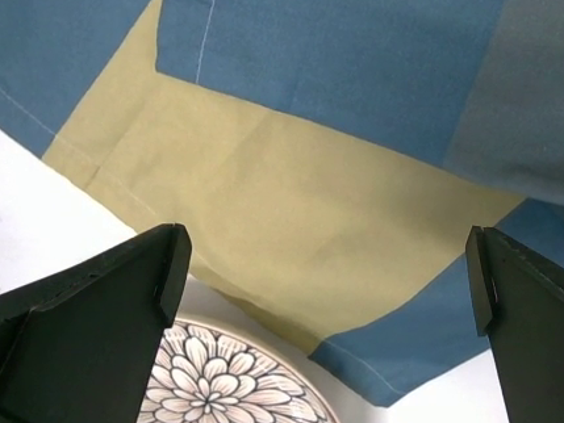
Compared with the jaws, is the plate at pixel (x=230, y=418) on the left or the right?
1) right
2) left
2

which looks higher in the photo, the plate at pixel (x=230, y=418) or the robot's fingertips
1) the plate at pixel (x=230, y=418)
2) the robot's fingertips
2

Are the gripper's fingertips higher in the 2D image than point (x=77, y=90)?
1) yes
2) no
2

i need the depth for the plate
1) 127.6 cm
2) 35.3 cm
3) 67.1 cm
2

